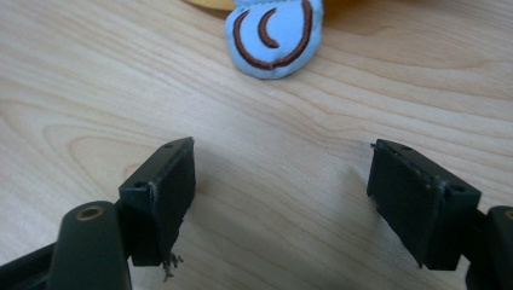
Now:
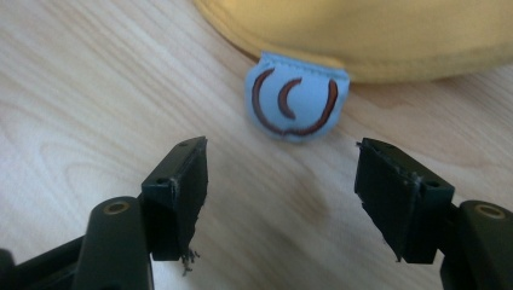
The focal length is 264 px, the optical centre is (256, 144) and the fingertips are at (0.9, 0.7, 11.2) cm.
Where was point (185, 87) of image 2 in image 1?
[172, 55]
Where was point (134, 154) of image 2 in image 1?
[133, 119]
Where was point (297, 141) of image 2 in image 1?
[287, 73]
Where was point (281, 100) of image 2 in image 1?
[262, 33]
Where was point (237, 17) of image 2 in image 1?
out of view
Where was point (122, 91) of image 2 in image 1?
[114, 70]
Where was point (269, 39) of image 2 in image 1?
out of view
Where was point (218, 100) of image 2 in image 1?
[205, 60]
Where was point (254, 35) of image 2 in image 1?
out of view
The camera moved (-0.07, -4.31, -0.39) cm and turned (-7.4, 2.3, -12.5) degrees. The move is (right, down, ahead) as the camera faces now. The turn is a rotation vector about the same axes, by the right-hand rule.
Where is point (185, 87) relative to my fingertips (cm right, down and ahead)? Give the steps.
Match in image 1: (172, 55)
Lens distortion: small
Without the rotation = (172, 55) rotated by (7.4, -2.3, 12.5) degrees = (182, -5)
Parallax in y = -5 - 87 = -92 px
Pixels from centre = -5 - 144 = -149 px
Depth = (focal length * move down - pixels from centre * move ahead) / parallax = (264 * (-4.31) - (-149) * (-0.39)) / (-92) = (-1137.84 - 58.11) / (-92) = -1195.95 / (-92) = 13.0 cm
Right of the camera = (x - centre x) * depth / focal length = (185 - 256) * 13.0 / 264 = -3.5 cm
Down from the camera = (y - centre y) * depth / focal length = (87 - 144) * 13.0 / 264 = -2.8 cm
From the fingertips = (right, down, depth) - fingertips = (-3.5, -2.8, 13.0) - (0.9, 0.7, 11.2) = (-4.4, -3.5, 1.8) cm
Would closing now pinch that exact spot? no
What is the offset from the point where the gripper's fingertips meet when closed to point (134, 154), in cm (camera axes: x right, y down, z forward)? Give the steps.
Match in image 1: (133, 119)
Lens distortion: small
Without the rotation = (133, 119) rotated by (7.4, -2.3, 12.5) degrees = (129, 55)
Parallax in y = 55 - 154 = -99 px
Pixels from centre = 55 - 144 = -89 px
Depth = (focal length * move down - pixels from centre * move ahead) / parallax = (264 * (-4.31) - (-89) * (-0.39)) / (-99) = (-1137.84 - 34.71) / (-99) = -1172.55 / (-99) = 11.8 cm
Right of the camera = (x - centre x) * depth / focal length = (134 - 256) * 11.8 / 264 = -5.5 cm
Down from the camera = (y - centre y) * depth / focal length = (154 - 144) * 11.8 / 264 = 0.4 cm
From the fingertips = (right, down, depth) - fingertips = (-5.5, 0.4, 11.8) - (0.9, 0.7, 11.2) = (-6.4, -0.3, 0.6) cm
Would closing now pinch that exact spot? no
